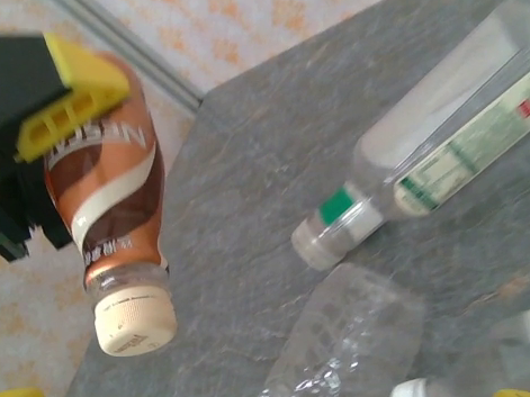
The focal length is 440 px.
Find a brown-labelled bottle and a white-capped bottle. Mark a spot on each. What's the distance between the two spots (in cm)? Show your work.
Brown-labelled bottle: at (106, 172), depth: about 19.6 cm
White-capped bottle: at (515, 69), depth: about 24.1 cm
Gap in the image plane: about 21.9 cm
Depth gap = 24.1 - 19.6 = 4.5 cm
Distance = sqrt(gap in the image plane^2 + depth gap^2) = sqrt(21.9^2 + 4.5^2) = 22.4 cm
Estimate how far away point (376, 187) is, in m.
0.287
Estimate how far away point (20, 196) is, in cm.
23.9
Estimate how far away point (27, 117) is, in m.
0.182
